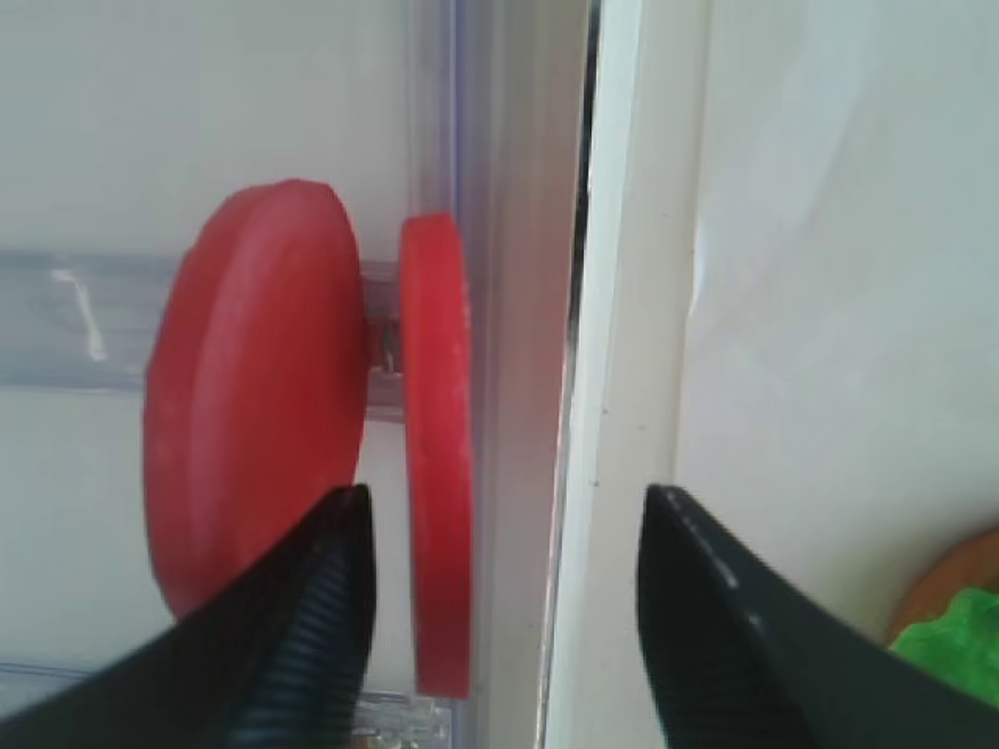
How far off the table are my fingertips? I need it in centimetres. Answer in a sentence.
I'd estimate 6.3 centimeters.

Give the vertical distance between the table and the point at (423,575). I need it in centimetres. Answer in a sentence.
It's 8.4 centimeters up.

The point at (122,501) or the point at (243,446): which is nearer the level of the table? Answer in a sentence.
The point at (122,501) is lower.

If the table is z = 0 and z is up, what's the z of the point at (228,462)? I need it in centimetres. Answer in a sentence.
Its height is 8.1 centimeters.

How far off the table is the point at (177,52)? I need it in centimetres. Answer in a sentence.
Its height is 0.0 centimeters.

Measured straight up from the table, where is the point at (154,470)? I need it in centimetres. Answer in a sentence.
It's 8.6 centimeters up.

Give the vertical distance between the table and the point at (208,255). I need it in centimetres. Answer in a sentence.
Its height is 6.9 centimeters.

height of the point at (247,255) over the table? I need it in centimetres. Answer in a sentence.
Its height is 6.7 centimeters.

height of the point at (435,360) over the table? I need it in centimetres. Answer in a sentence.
It's 7.5 centimeters up.

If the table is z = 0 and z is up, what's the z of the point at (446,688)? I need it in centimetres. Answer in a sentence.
It's 7.9 centimeters up.

